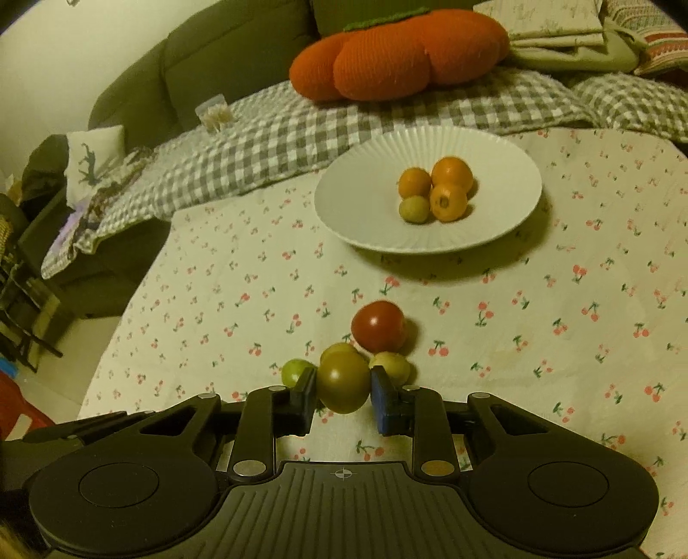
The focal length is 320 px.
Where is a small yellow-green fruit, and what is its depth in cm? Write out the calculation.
Pixel: (413, 210)
Edge pixels: (398, 209), (430, 209)
Span in the image = 430 − 398 = 32 px
True span ≈ 2.9 cm
Depth = focal length × true span / span in the image = 320 × 2.9 / 32 = 29.0 cm
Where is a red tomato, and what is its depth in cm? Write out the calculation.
Pixel: (379, 324)
Edge pixels: (351, 329), (404, 324)
Span in the image = √((404 − 351)² + (329 − 324)²) = 53 px
True span ≈ 3.7 cm
Depth = focal length × true span / span in the image = 320 × 3.7 / 53 = 22.3 cm
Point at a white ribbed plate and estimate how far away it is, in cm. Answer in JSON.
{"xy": [366, 224], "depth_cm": 28.1}
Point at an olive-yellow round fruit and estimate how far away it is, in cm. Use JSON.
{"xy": [344, 380], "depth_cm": 12.9}
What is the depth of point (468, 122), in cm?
34.4
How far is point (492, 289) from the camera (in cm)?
22.2
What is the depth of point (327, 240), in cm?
31.7
